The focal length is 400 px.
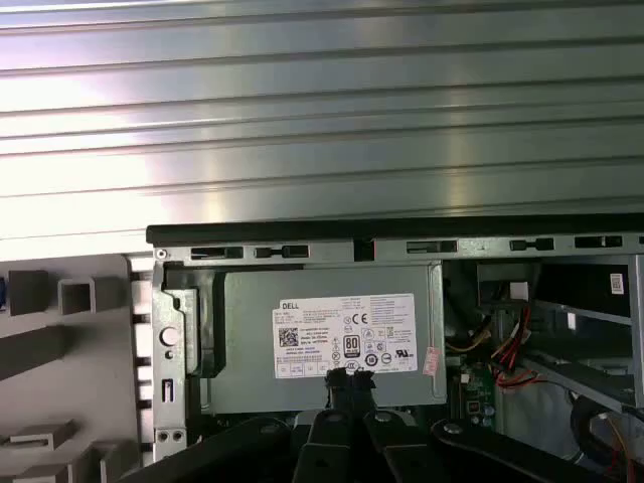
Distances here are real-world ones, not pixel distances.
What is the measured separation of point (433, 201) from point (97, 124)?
32.6cm

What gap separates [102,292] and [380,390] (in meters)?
0.25

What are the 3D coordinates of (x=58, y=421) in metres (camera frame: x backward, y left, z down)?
(-0.358, 0.239, 0.159)

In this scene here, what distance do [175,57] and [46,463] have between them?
1.279 feet

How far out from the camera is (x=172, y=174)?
37.3cm

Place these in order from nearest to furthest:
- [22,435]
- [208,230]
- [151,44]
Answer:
[208,230] < [22,435] < [151,44]

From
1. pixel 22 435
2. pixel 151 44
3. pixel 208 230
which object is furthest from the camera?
pixel 151 44

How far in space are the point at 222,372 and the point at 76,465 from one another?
217mm

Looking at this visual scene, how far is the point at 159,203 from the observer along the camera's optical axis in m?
0.37

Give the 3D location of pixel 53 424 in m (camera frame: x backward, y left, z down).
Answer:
(-0.357, 0.243, 0.161)

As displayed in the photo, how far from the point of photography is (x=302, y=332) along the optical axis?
0.21 m

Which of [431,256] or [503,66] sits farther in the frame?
[503,66]

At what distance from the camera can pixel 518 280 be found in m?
0.22

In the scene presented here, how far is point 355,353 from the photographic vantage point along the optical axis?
0.708 ft

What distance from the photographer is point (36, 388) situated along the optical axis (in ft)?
1.17

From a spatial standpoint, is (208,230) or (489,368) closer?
(208,230)

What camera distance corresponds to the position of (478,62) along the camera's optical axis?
38.4cm

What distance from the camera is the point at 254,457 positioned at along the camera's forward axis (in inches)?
3.82

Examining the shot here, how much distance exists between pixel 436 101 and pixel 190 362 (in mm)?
322

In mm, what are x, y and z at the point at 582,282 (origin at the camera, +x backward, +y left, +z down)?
(-266, -176, 24)

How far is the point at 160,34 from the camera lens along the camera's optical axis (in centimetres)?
37.6

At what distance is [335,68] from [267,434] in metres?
0.35

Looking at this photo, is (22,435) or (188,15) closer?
(22,435)
